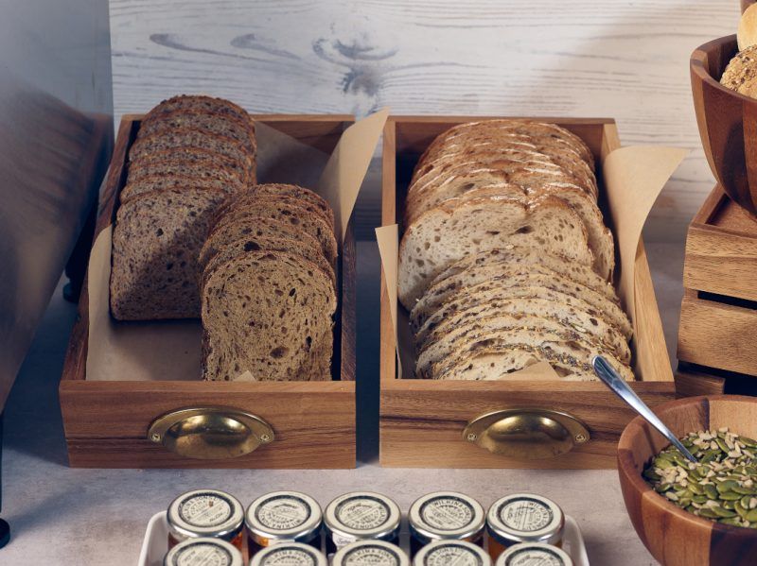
The longest measurement of the white seeded bread slice at pixel (529, 281) is around 12.6 cm.
The object referred to as the glass jam jar at pixel (360, 520) is roughly 4.2 cm long.
The brown parchment paper at pixel (628, 223) sits 114.6 cm from the camera.
Between the brown parchment paper at pixel (628, 223) and the white seeded bread slice at pixel (529, 281), the distance is 12.2 cm.
The distance of the metal spoon at pixel (635, 402) from the glass jam jar at pixel (360, 520) is about 16.9 cm.
